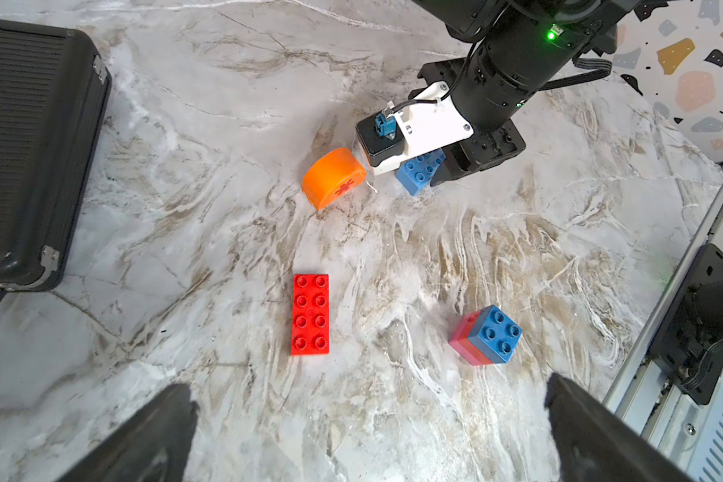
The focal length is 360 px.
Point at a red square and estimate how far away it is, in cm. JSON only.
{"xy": [311, 310], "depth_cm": 31.1}
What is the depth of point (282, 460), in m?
0.28
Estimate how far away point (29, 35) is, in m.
0.30
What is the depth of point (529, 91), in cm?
27.0
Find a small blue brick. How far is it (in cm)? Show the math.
Location: (495, 335)
Opposite edges: (481, 351), (510, 318)
Span in the image = √((510 − 481)² + (351 − 318)²) = 44 px
True span ≈ 3.7 cm
Distance from the camera = focal length × true span / span in the image = 360 × 3.7 / 44 = 30.3 cm
